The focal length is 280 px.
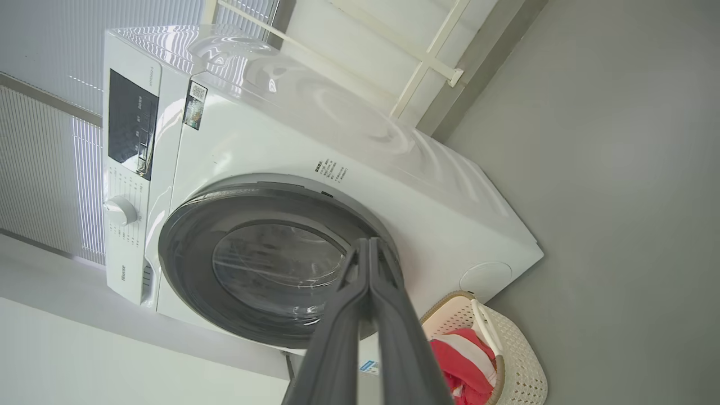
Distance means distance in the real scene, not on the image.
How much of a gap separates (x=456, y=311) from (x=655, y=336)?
0.995ft

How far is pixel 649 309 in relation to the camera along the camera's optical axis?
397 millimetres

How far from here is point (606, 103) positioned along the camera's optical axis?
0.600m

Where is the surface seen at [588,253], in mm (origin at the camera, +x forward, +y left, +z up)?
(521, -444, -57)

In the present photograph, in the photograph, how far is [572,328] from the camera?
19.51 inches

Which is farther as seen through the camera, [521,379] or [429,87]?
[429,87]

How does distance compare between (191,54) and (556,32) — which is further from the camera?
(556,32)

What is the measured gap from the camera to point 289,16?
3.575 feet

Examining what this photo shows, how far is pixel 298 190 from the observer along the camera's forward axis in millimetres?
431

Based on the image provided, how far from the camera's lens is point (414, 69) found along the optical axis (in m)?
1.211

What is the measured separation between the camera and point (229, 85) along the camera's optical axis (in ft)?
1.406

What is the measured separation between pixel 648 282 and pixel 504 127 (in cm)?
68.2

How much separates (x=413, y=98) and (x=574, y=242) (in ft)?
3.154

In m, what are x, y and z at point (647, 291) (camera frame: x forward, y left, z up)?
(0.409, -0.450, -0.104)

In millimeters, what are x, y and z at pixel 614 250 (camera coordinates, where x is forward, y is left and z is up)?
(477, -457, -45)

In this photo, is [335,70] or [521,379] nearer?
[521,379]

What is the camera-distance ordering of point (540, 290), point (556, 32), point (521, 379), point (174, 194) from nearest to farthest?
point (521, 379) < point (174, 194) < point (540, 290) < point (556, 32)

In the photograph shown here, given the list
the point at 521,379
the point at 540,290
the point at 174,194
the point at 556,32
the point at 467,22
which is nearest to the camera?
the point at 521,379

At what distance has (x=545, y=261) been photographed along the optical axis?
60.0cm

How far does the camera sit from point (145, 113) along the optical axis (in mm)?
416

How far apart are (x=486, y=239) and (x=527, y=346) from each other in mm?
214

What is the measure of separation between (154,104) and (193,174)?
0.112 metres

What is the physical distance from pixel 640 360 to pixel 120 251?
0.942 metres
